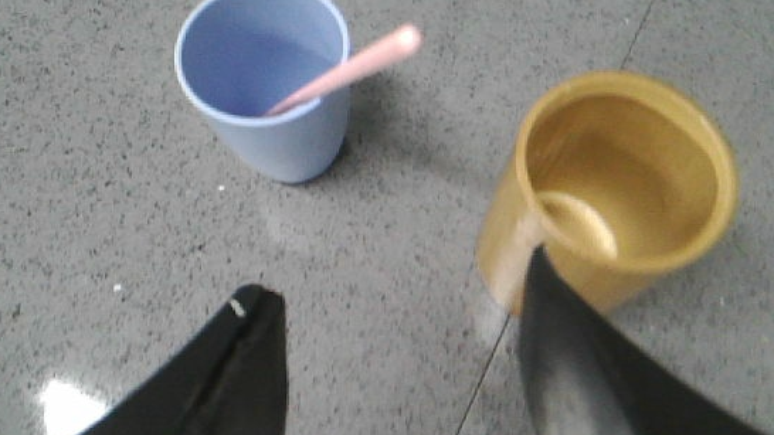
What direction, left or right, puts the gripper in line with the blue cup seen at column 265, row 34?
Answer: Going by the photo, left.
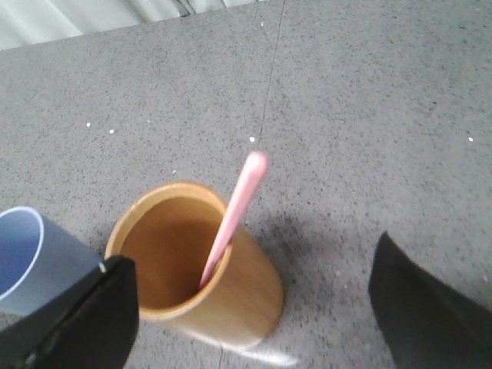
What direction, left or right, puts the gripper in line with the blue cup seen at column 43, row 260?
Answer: Going by the photo, left.
